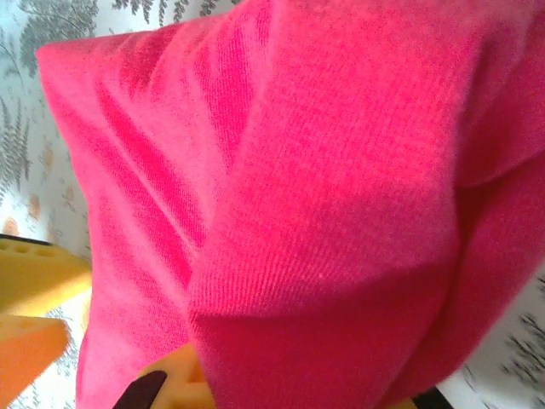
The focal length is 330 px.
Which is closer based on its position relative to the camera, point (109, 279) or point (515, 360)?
point (515, 360)

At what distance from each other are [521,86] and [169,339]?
0.134m

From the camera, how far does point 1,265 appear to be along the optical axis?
18.7 cm

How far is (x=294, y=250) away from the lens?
6.7cm

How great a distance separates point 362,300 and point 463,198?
3.7 cm

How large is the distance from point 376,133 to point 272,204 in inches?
0.99

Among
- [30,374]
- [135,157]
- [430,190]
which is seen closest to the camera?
[430,190]

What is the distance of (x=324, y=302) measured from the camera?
68 mm

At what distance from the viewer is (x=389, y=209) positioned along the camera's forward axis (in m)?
0.066

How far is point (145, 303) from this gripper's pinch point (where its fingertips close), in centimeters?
6.5

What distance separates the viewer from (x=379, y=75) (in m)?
0.065

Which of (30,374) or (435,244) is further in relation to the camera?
(30,374)

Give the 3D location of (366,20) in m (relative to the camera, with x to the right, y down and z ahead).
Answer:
(0.018, -0.037, 0.066)

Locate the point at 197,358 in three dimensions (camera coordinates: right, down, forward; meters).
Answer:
(-0.016, 0.031, 0.068)

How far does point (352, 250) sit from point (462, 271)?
34 mm

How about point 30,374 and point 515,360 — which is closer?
point 515,360

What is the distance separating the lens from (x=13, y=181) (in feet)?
0.911

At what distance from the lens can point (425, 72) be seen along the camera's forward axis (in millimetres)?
63

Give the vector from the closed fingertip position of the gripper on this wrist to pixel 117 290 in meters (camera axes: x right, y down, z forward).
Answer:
(-0.067, 0.000, 0.044)

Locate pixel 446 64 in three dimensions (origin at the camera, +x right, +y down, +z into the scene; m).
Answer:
(0.032, -0.026, 0.062)

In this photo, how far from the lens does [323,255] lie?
0.066 metres

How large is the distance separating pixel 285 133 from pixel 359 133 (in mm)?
15

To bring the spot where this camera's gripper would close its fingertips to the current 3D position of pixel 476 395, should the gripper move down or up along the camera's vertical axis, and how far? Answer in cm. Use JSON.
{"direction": "down", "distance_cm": 1.7}

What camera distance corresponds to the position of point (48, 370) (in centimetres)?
24.0

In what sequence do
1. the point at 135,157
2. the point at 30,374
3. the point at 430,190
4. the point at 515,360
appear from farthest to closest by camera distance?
the point at 30,374 → the point at 135,157 → the point at 515,360 → the point at 430,190

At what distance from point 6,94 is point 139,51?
0.265 metres

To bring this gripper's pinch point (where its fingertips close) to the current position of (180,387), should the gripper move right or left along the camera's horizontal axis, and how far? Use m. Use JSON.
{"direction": "left", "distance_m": 0.018}
